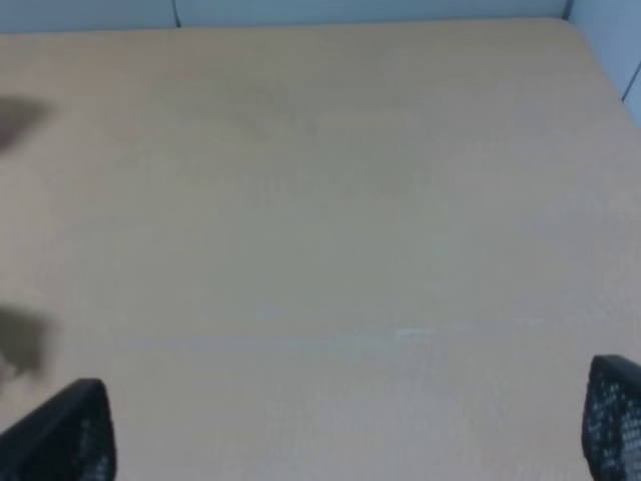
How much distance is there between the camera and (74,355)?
0.406 metres

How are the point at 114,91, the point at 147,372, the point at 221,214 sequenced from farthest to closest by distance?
1. the point at 114,91
2. the point at 221,214
3. the point at 147,372

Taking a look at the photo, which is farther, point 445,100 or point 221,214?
point 445,100

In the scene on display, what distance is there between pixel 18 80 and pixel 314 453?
0.457 m

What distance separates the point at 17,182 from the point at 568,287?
43.9cm

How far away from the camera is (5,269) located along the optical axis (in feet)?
1.468

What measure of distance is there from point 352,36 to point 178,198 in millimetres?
283

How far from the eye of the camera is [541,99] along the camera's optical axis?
0.591 meters

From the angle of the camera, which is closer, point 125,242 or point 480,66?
point 125,242

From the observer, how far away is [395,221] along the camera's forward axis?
48.6cm

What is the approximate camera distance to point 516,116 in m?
0.573

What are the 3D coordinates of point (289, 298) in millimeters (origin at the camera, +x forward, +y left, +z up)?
(438, 24, -41)

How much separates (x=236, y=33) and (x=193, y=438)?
44.0cm

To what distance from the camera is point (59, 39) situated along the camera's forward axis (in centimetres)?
63.4

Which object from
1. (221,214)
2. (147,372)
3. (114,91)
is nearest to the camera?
(147,372)

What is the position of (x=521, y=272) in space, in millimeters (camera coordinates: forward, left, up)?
(456, -147, -23)

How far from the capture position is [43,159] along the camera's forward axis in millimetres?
521

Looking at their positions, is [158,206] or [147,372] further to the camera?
[158,206]

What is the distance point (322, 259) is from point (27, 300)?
0.210 m

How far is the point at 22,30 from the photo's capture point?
0.638 meters

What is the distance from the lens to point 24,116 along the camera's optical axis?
556 millimetres

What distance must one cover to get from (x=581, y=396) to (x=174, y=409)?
0.258m

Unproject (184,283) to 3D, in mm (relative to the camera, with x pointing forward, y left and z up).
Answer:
(445, 100, -31)
